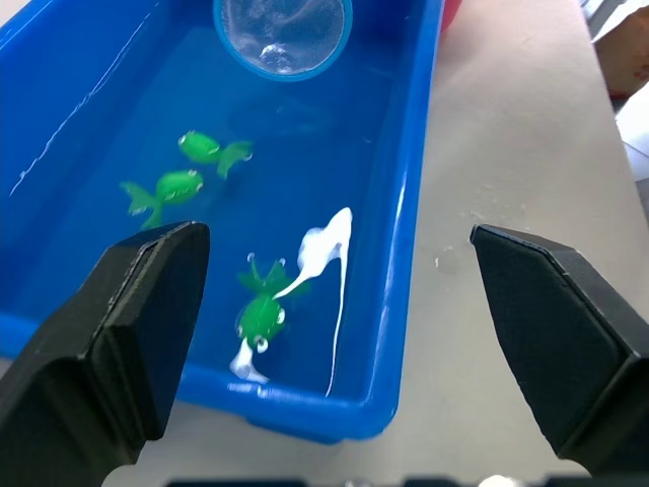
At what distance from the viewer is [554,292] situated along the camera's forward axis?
0.069 meters

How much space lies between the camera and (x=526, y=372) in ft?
0.257

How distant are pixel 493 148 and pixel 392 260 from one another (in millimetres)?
192

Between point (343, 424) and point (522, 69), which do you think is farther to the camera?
point (522, 69)

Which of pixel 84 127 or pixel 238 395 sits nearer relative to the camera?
pixel 238 395

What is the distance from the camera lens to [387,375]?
11.4 centimetres

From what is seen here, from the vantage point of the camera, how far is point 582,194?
0.267 m

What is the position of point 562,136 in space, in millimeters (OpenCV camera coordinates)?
(180, -81, 296)

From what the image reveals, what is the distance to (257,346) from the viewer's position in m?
0.156

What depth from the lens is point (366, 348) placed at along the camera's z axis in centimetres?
12.5

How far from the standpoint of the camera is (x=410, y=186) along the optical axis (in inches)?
5.88

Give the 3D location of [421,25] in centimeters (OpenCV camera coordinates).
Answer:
(4.9, -11.0, 19.8)

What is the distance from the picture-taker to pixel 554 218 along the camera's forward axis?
0.252 metres

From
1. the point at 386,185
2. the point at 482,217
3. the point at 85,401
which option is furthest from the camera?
the point at 482,217

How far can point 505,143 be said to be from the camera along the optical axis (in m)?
0.286

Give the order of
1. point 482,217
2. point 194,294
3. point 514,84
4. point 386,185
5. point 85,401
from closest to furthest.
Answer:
point 85,401 → point 194,294 → point 386,185 → point 482,217 → point 514,84

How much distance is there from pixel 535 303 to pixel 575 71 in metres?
0.352

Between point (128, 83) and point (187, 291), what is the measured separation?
0.200m

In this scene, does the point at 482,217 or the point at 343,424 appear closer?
the point at 343,424

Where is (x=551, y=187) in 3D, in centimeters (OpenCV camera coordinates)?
(15.5, -3.9, 26.8)

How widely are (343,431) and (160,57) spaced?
245 mm

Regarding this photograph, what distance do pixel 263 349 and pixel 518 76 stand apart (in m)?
0.312

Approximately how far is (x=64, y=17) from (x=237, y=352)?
17.6 centimetres
